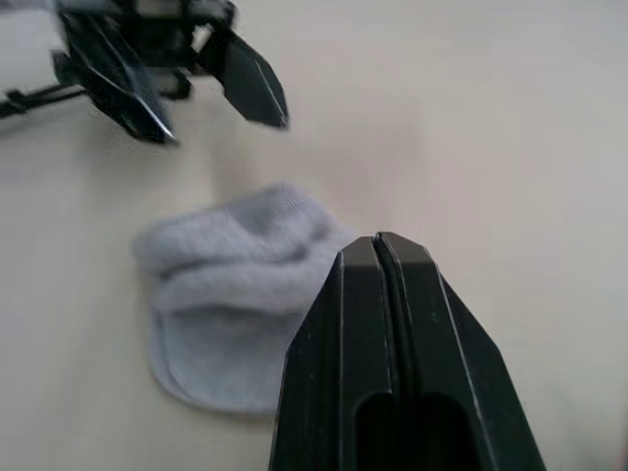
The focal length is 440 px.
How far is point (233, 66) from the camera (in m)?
0.206
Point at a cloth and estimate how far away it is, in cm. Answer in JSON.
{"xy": [237, 270], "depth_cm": 17.5}
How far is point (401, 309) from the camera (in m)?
0.066
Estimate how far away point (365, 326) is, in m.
0.063
